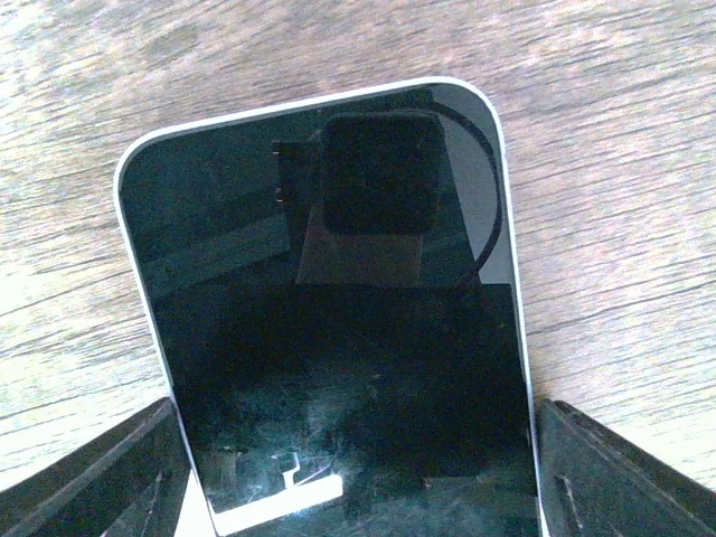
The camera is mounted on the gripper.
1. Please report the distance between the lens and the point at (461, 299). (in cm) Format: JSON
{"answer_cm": 8.7}
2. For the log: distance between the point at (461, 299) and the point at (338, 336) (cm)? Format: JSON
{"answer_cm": 2.6}
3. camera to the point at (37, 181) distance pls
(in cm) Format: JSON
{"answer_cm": 8.6}
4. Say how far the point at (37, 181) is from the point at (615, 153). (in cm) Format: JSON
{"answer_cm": 11.4}
